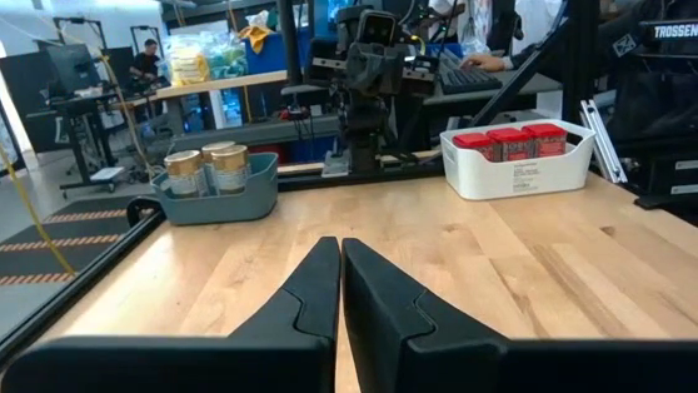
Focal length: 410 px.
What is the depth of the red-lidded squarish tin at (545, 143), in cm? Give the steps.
Real size ≈ 4.9 cm
Opposite edges: (545, 124), (545, 155)
Size in the image = 155 − 124 = 31 px
Depth = focal length × real size / size in the image = 410 × 4.9 / 31 = 64.8 cm
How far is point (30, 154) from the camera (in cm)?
533.4
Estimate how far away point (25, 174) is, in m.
5.234
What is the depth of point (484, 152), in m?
0.601
